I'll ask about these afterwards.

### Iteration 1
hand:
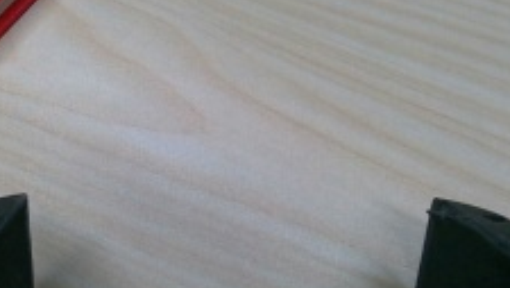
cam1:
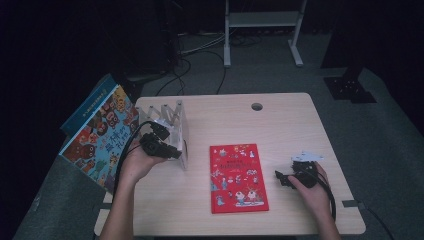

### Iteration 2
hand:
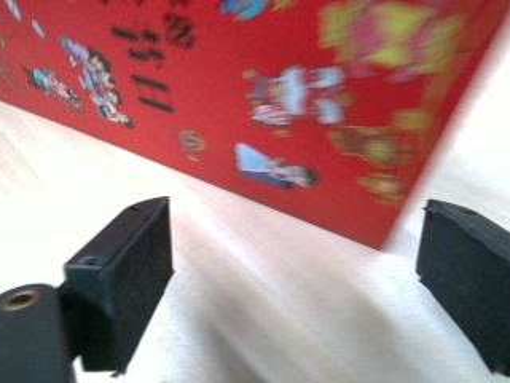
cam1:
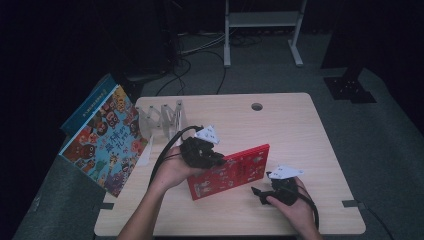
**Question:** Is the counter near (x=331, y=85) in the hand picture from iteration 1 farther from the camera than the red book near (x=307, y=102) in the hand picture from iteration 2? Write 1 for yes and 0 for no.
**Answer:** 1

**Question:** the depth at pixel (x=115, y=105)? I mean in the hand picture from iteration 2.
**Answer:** About 12.4 centimetres

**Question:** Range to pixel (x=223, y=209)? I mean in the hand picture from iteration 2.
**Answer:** About 14.0 centimetres

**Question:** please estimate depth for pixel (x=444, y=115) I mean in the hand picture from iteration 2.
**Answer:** About 6.5 centimetres

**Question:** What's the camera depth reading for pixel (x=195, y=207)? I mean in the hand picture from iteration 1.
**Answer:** About 11.0 centimetres

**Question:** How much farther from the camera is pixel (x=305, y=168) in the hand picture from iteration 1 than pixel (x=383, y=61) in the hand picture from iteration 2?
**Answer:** 5.9 centimetres

